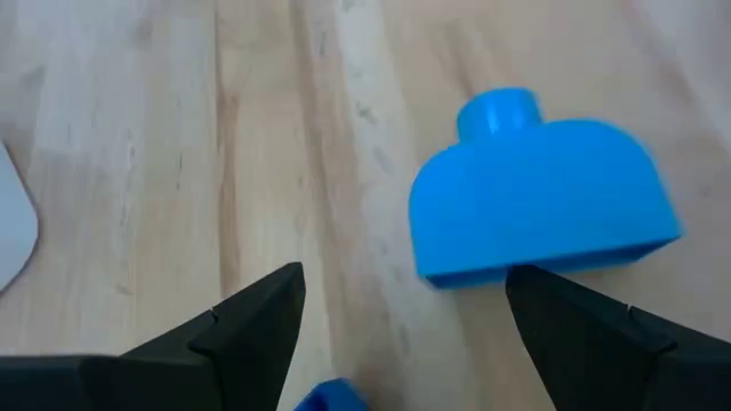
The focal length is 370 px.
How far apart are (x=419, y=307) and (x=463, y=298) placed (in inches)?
0.59

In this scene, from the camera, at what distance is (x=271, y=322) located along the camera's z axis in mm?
80

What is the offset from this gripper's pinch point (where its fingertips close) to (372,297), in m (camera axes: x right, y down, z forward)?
(-0.009, 0.013, 0.024)

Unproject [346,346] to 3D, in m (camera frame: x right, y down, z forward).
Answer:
(-0.008, 0.049, 0.131)

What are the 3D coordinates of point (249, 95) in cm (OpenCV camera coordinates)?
(-6.0, -5.7, 18.5)

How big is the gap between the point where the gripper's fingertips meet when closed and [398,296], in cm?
2.4

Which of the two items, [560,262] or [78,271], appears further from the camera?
[78,271]

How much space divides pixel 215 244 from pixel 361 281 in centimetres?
7.1

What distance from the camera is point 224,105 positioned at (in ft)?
0.620

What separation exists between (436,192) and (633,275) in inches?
2.61

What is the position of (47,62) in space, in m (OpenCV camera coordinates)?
(-0.227, -0.104, 0.259)

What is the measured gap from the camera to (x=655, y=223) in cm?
8.6

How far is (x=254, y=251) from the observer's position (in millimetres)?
155

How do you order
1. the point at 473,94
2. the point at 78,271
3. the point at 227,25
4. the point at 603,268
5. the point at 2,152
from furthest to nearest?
the point at 2,152
the point at 227,25
the point at 78,271
the point at 473,94
the point at 603,268

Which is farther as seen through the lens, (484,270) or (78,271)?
(78,271)

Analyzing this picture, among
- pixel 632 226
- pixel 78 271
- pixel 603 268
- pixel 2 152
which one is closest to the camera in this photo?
pixel 632 226

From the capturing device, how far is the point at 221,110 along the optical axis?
0.188 m

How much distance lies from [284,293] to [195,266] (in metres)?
0.093

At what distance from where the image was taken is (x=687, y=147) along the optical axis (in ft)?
0.384

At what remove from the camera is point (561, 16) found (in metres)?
0.145

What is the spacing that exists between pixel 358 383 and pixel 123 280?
0.407 feet

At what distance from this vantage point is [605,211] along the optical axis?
89mm

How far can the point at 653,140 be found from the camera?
0.121 metres

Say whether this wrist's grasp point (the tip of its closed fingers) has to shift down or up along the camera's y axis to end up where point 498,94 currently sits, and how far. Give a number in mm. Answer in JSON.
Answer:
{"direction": "up", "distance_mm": 54}

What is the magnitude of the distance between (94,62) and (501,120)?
0.267 meters

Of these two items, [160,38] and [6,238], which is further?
[160,38]

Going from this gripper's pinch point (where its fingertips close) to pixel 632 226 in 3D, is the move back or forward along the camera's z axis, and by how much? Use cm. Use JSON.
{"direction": "back", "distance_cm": 2.3}
